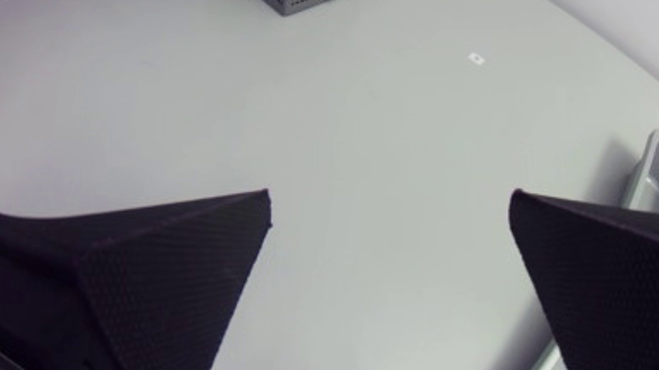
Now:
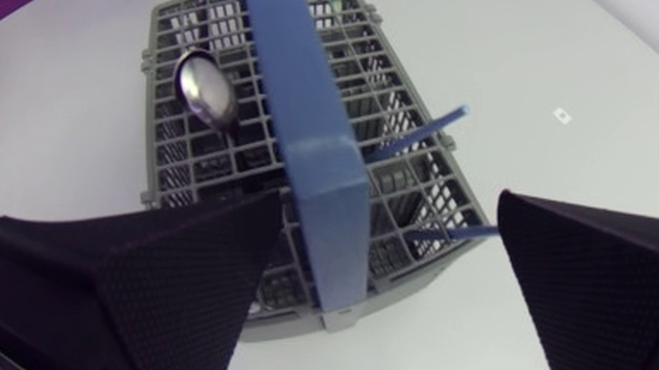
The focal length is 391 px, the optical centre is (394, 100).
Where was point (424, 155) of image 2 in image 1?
moved
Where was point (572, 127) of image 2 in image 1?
[487, 69]
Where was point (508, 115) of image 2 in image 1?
[431, 63]
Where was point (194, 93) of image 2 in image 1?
moved
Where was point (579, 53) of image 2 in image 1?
[486, 10]
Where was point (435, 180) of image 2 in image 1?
moved
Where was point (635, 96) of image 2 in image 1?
[541, 42]
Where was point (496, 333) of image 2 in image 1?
[455, 237]
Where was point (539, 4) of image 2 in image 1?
out of view
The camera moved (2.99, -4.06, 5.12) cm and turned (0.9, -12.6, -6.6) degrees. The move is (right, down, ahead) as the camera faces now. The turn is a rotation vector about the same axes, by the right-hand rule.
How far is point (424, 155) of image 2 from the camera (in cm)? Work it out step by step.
Same point in image 1: it moved, so can't triangulate
Depth ~ 19.7 cm
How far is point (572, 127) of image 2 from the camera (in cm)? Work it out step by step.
Same point in image 1: (487, 69)
Lens distortion: too large to triangulate
Depth ~ 37.6 cm
